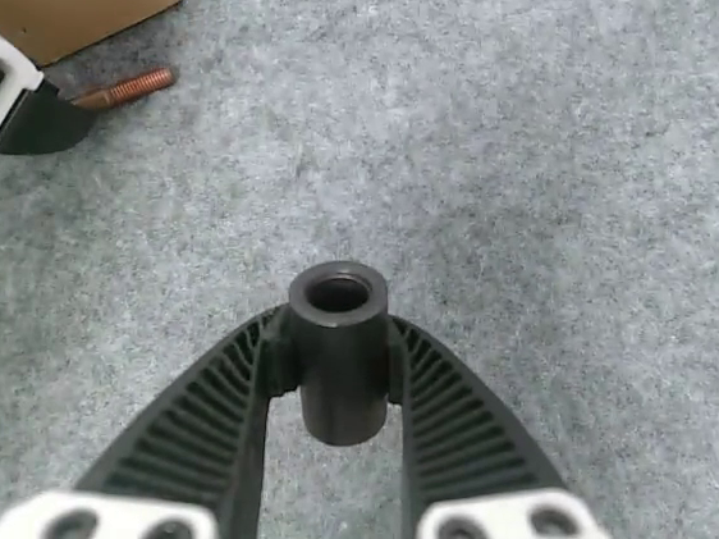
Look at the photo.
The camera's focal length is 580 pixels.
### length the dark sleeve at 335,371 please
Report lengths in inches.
Roughly 1.7 inches

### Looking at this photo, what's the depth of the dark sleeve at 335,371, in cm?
Roughly 11.9 centimetres

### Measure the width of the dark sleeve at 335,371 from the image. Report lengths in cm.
Roughly 2.0 centimetres

